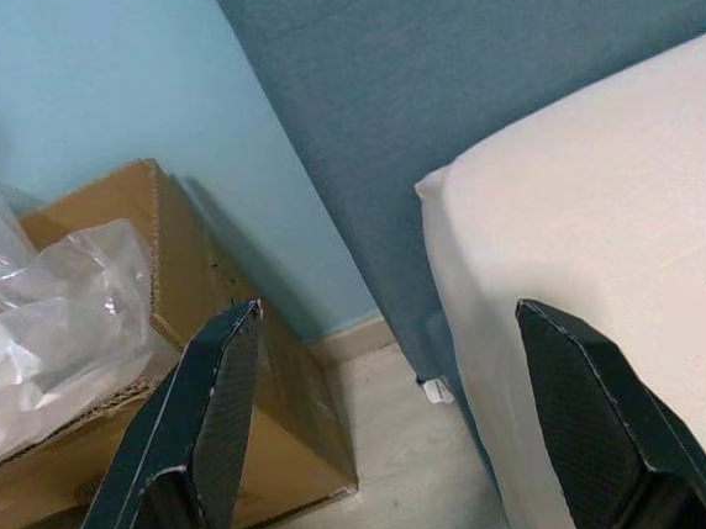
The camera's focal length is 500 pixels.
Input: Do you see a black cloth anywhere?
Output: No.
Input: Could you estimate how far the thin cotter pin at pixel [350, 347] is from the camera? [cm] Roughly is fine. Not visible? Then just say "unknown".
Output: unknown
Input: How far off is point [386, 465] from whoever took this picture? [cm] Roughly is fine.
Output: Looks like 72 centimeters.
